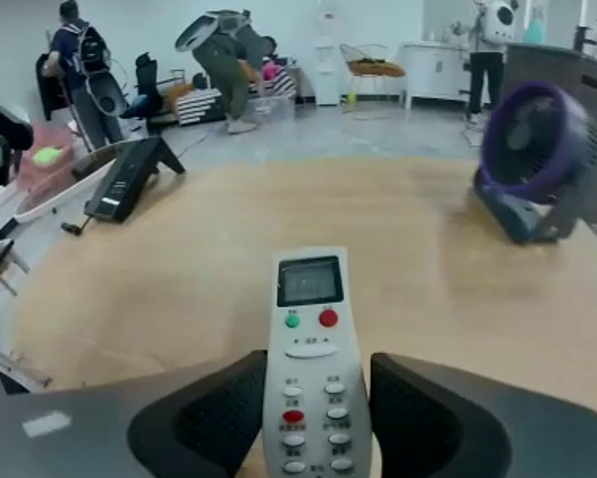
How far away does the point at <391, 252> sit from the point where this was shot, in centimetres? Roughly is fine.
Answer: 26 centimetres
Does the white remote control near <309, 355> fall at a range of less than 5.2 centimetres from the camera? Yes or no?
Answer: no
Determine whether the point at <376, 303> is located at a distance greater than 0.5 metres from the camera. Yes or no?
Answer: no
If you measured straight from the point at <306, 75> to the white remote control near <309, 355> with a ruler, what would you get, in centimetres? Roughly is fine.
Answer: 353 centimetres
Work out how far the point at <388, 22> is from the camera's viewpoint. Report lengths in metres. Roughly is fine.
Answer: 2.14 metres
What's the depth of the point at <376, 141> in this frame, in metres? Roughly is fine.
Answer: 1.70 metres
